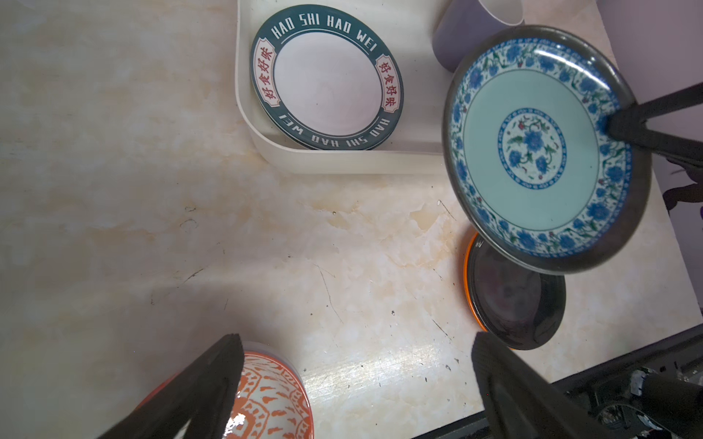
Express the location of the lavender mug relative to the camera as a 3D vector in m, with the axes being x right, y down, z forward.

(0.151, -0.224, 0.306)

